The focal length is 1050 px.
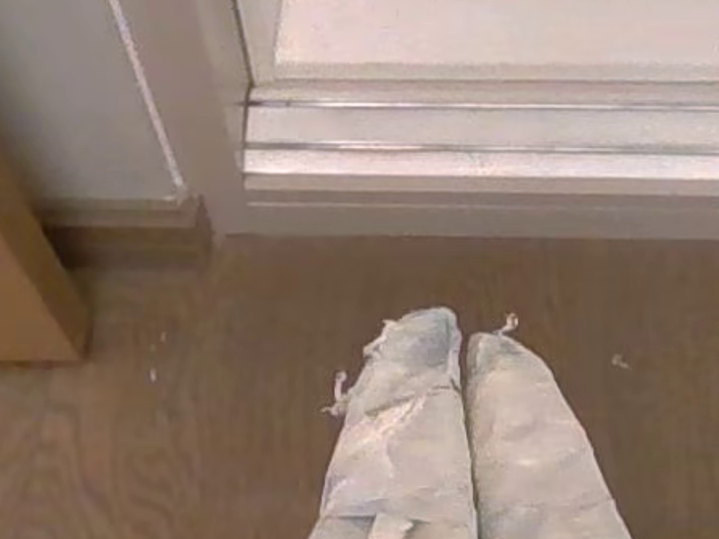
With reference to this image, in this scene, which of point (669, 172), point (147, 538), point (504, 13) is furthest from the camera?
point (504, 13)

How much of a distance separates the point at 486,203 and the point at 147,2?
318 mm

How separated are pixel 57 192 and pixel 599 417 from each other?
1.487 ft

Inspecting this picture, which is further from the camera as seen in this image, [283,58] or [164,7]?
[283,58]

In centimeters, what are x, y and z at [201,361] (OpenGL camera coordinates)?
(-12.6, -7.5, -83.3)

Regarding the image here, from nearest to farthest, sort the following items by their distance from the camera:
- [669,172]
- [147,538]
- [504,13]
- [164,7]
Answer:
1. [164,7]
2. [147,538]
3. [669,172]
4. [504,13]

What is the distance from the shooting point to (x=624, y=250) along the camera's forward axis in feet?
2.862

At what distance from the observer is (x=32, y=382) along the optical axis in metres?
0.828

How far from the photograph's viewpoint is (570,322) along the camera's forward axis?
83.9cm

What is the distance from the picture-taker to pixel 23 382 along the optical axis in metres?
0.828

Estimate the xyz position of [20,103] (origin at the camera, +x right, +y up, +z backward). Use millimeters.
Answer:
(-234, 112, -735)

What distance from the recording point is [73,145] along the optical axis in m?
0.773

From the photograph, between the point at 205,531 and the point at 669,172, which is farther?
the point at 669,172

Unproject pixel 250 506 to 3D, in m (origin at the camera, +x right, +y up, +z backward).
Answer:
(-0.082, -0.178, -0.765)

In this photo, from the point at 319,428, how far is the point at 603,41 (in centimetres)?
39.5

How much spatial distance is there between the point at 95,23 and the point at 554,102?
37.5cm

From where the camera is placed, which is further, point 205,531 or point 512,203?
point 512,203

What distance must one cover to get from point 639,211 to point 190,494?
42.0cm

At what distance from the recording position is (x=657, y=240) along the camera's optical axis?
2.873 feet

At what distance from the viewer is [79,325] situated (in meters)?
0.811

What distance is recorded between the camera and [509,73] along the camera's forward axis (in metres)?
0.872

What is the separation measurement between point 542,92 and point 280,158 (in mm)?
220

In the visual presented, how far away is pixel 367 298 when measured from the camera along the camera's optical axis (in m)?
0.857
